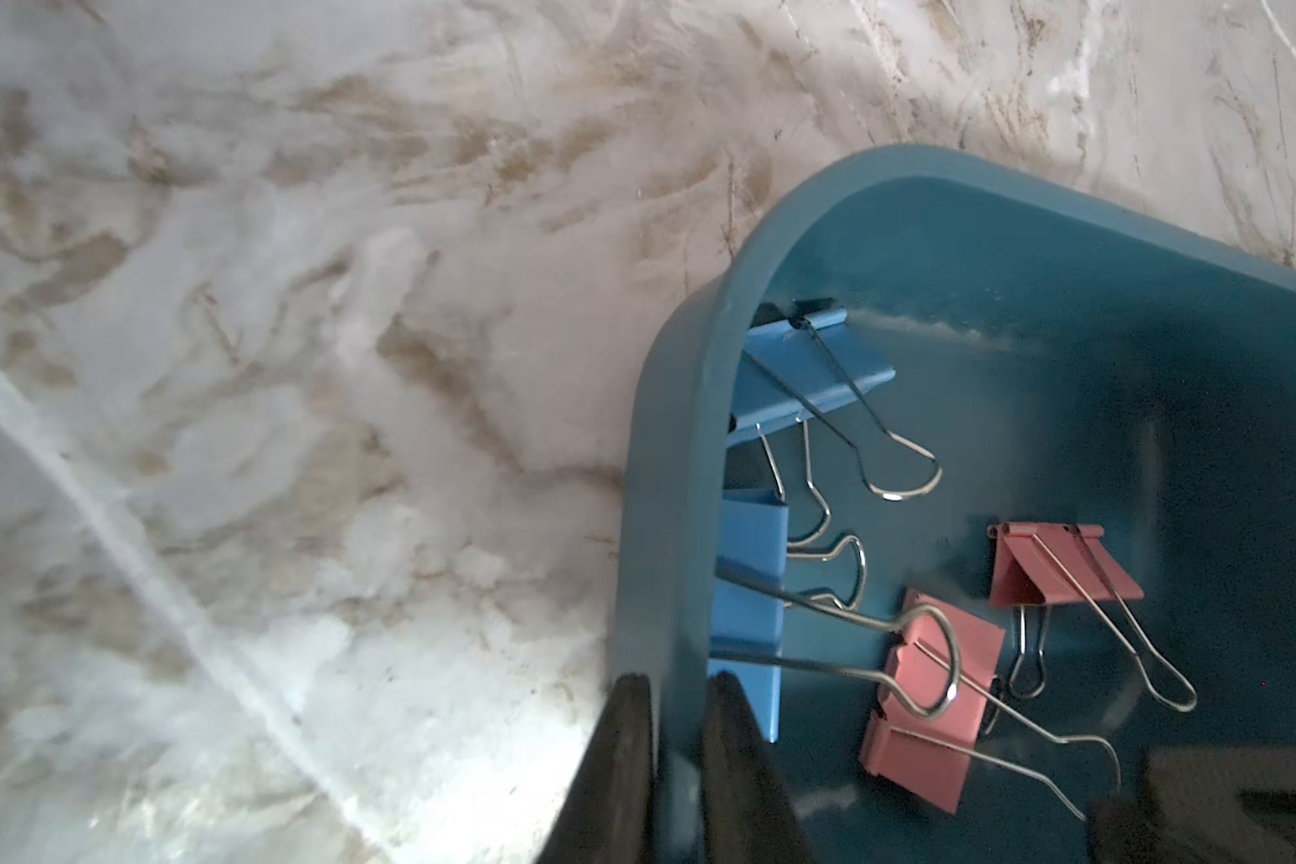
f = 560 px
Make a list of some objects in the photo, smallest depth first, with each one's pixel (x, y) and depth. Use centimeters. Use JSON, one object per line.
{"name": "blue binder clip", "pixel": [753, 537], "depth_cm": 12.4}
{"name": "blue binder clip", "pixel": [785, 364], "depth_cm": 14.8}
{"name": "pink binder clip", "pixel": [930, 758], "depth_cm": 16.6}
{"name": "pink binder clip", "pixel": [1041, 564], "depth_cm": 19.2}

